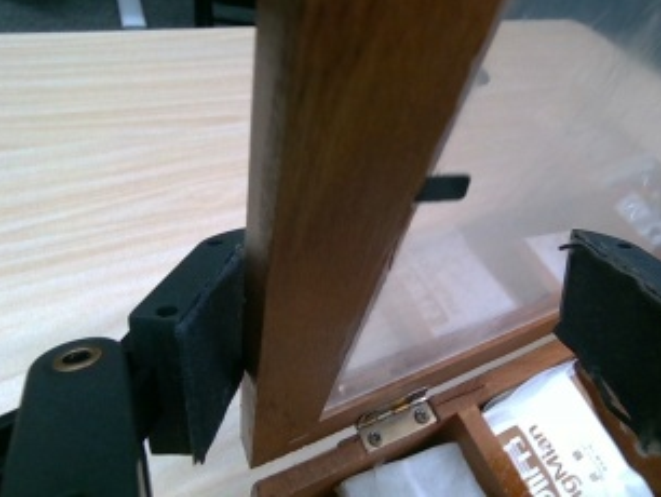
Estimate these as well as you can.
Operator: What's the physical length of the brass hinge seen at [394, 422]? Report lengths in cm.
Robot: about 2.3 centimetres
